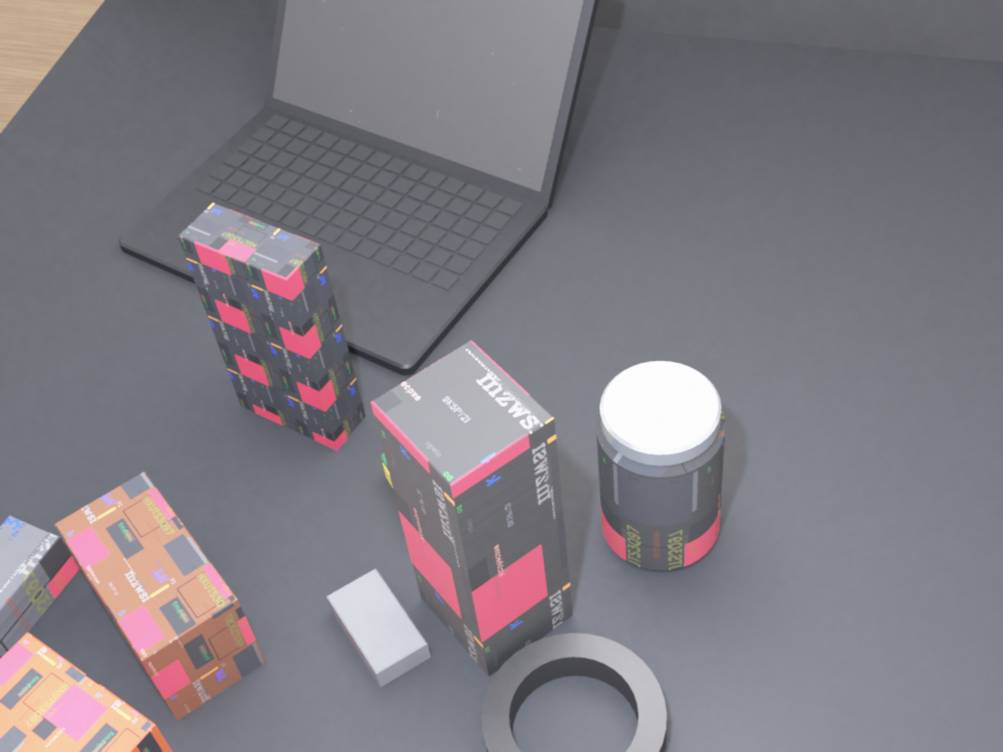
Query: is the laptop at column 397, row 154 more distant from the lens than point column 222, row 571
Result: Yes.
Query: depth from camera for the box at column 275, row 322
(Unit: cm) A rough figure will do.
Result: 88 cm.
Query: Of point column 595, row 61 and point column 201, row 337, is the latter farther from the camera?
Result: No.
